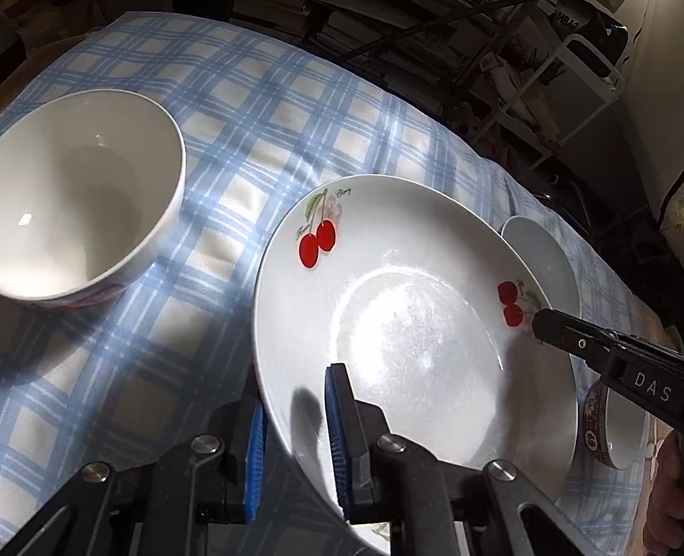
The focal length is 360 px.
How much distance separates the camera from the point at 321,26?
79.6cm

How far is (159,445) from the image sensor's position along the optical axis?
0.536 ft

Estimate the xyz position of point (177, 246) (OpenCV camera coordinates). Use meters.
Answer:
(-0.100, -0.020, 0.206)

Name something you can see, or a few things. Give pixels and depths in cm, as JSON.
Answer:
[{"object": "checked tablecloth", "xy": [79, 405], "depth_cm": 15.2}]

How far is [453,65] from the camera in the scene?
81.9 centimetres

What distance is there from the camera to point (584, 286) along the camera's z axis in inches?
14.97

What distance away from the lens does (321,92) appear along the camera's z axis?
31.4cm

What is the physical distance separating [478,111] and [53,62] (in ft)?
3.737

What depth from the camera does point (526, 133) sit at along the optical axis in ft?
2.423

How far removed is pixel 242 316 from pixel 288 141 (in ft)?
0.496

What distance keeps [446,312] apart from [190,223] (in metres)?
0.164

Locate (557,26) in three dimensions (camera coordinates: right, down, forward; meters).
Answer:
(0.506, -0.554, 0.558)

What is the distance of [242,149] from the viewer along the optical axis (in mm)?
257

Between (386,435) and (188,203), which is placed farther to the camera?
(188,203)

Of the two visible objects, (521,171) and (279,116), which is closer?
(279,116)

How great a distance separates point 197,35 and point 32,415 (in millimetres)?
378

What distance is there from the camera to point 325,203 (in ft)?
0.520

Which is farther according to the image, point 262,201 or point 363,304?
point 262,201
